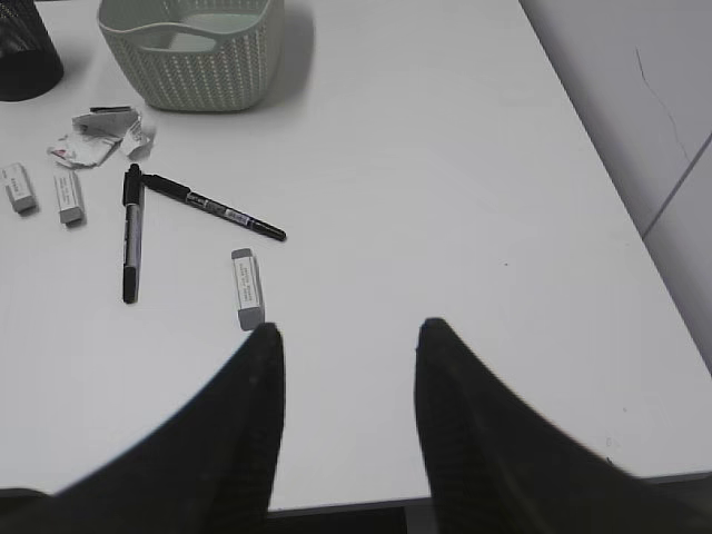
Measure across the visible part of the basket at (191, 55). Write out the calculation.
Actual size ≈ 14.3 cm
Edge pixels: (115, 55), (278, 55)
Size in pixels = 278 − 115 = 163 px
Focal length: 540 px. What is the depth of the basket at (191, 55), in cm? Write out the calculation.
Depth = focal length × actual size ÷ size in pixels = 540 × 14.3 ÷ 163 = 47.4 cm
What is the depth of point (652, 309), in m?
0.394
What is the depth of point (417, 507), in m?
0.324
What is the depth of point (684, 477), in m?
0.329
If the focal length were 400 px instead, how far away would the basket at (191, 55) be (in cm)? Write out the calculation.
Depth = focal length × actual size ÷ size in pixels = 400 × 14.3 ÷ 163 = 35.1 cm
